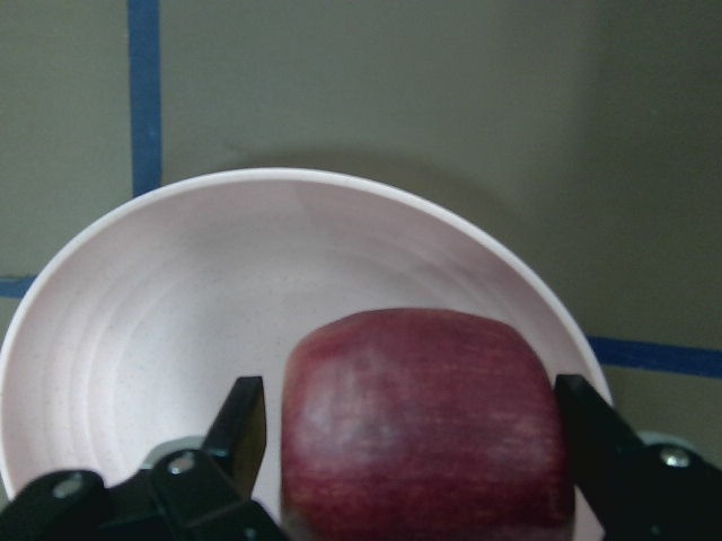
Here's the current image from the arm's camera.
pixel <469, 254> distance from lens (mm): 147
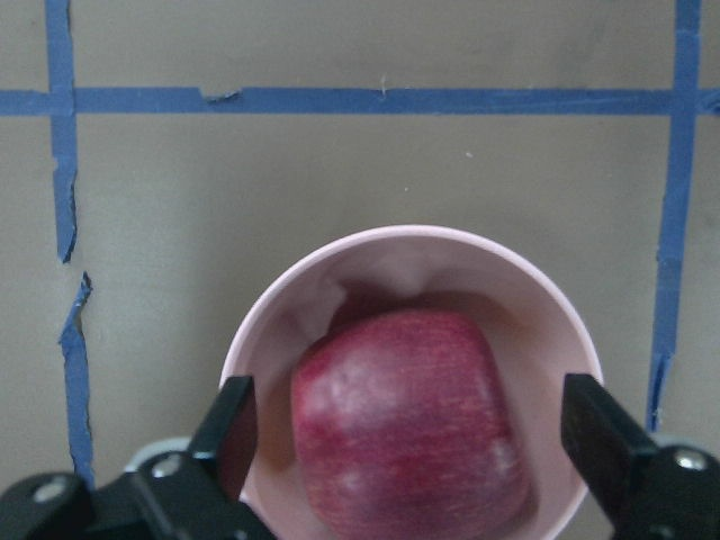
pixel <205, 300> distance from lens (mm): 213
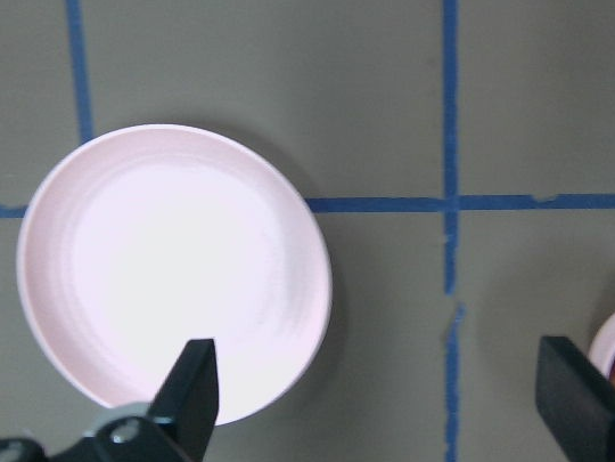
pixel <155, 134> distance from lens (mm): 331
